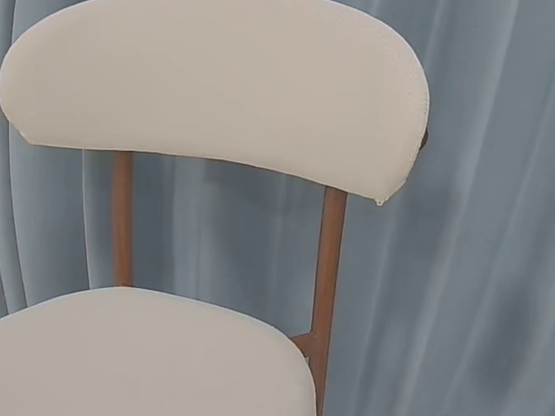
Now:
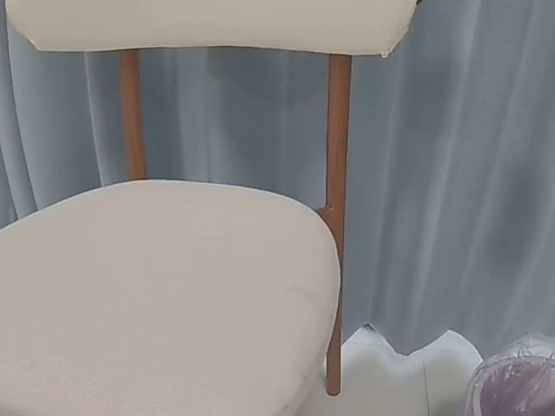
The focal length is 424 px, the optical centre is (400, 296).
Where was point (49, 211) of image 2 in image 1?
[28, 313]
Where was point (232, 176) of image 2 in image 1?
[219, 285]
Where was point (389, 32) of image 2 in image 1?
[387, 180]
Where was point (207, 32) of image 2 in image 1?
[202, 146]
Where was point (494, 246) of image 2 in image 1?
[482, 366]
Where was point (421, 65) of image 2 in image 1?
[420, 191]
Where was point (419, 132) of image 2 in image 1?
[414, 254]
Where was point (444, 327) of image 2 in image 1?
out of view
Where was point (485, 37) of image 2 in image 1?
[488, 165]
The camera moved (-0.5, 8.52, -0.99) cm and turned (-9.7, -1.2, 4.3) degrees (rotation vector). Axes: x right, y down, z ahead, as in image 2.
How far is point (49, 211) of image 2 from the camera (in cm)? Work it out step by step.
Same point in image 1: (28, 313)
Lens distortion: too large to triangulate
Estimated depth ≈ 40.3 cm
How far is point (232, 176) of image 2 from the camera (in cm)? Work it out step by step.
Same point in image 1: (219, 285)
Lens distortion: too large to triangulate
Estimated depth ≈ 66.8 cm
